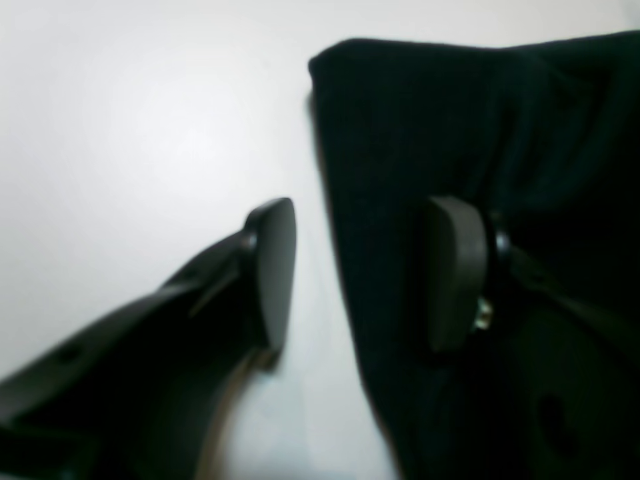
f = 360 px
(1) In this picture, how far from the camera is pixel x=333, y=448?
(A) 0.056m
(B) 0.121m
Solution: B
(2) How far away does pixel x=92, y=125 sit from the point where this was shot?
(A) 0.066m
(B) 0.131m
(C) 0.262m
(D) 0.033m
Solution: B
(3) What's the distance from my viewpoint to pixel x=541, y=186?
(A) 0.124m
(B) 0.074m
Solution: A
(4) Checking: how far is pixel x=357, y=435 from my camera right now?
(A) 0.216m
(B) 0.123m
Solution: B
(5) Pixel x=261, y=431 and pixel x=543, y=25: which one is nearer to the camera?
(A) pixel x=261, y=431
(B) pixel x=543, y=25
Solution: A
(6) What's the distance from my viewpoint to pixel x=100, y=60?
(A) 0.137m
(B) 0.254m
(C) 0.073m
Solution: A
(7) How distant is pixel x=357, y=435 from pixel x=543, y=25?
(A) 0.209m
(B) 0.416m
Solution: A
